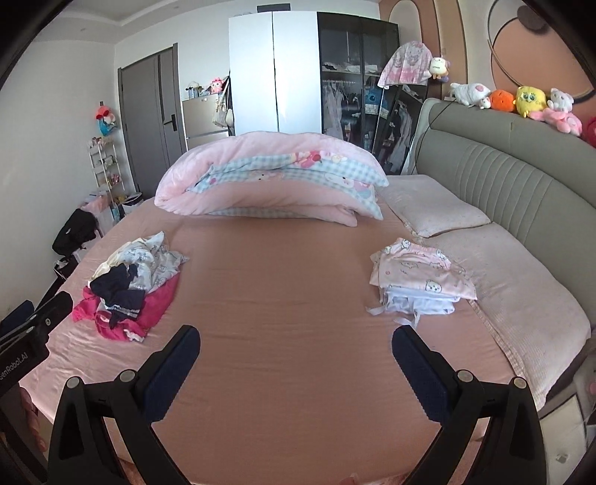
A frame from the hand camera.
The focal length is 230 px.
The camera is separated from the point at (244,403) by 0.349 m.
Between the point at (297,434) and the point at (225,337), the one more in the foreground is the point at (297,434).
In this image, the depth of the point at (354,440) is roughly 0.284 m.
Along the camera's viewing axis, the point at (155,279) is 0.589 m out.
